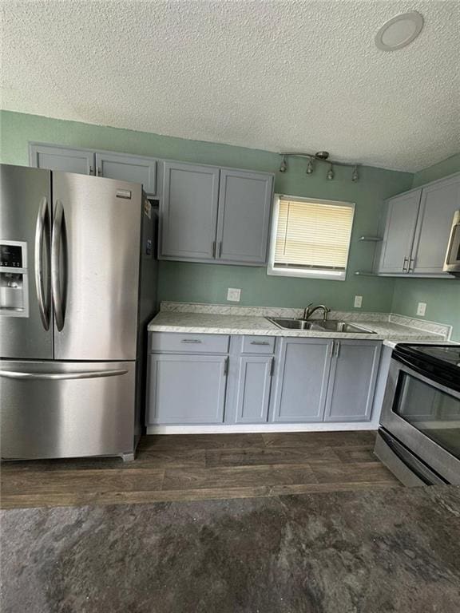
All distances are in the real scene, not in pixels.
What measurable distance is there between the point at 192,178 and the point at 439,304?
2404 millimetres

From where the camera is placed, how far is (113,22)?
49.6 inches

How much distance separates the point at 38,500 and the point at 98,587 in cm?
167

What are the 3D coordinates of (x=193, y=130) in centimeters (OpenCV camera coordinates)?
(-31, -150, 216)

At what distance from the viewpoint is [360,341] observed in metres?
2.12

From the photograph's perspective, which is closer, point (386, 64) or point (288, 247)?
point (386, 64)

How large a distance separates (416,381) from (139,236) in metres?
2.04

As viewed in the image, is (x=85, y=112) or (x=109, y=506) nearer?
(x=109, y=506)

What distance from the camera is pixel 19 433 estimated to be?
165cm

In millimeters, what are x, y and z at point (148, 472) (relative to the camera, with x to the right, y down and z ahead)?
(-553, 1125, 1715)

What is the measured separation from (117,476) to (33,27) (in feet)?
8.57

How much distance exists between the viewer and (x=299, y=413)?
85.3 inches

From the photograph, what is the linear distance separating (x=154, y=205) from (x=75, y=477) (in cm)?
206

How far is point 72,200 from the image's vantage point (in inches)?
58.9

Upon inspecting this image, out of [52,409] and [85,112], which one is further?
[85,112]

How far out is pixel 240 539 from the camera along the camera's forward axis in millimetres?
396

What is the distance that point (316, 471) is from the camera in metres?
1.82

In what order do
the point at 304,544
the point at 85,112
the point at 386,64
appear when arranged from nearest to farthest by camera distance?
the point at 304,544 < the point at 386,64 < the point at 85,112

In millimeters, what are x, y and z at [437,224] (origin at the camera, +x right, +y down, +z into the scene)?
(1635, -646, 2002)

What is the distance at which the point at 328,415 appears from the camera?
86.5 inches

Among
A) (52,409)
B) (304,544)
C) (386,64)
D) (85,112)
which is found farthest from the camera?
(85,112)

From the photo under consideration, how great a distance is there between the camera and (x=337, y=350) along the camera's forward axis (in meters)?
2.10

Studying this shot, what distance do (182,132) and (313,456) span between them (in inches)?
114
